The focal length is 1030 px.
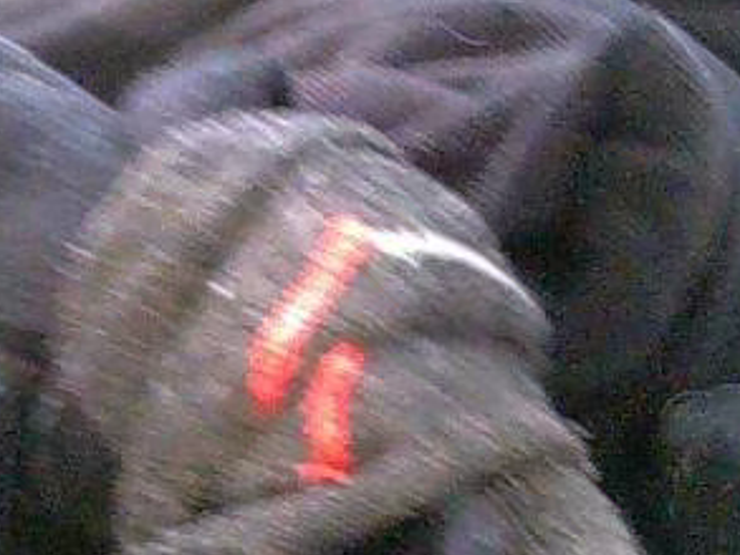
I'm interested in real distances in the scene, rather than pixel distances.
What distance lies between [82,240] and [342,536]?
1.62 inches

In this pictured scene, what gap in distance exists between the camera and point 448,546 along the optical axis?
7.1 cm

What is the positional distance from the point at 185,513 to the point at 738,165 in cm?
6.9

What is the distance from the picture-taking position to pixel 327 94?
111 mm

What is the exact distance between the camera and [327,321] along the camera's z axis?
80mm

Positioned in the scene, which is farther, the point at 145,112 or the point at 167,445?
the point at 145,112

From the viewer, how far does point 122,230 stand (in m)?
0.090

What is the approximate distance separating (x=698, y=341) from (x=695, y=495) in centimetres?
2.0

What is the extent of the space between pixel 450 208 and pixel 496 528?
3.0cm

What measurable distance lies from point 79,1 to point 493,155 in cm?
8.5

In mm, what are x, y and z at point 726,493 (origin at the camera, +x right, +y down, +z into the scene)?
(30, 19, 91)

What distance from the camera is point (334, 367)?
7.8cm

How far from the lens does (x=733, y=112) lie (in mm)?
116

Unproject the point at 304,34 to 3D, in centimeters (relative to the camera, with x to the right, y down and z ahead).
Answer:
(-0.9, -3.2, 13.6)

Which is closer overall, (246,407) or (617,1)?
(246,407)

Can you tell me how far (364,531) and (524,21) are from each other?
72 millimetres

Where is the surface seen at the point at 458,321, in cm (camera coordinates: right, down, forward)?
(0.7, 0.4, 8.2)

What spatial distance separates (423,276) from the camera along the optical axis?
0.081 metres

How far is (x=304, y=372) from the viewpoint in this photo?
79 millimetres

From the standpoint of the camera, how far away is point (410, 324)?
0.262 feet

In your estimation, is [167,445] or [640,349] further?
[640,349]
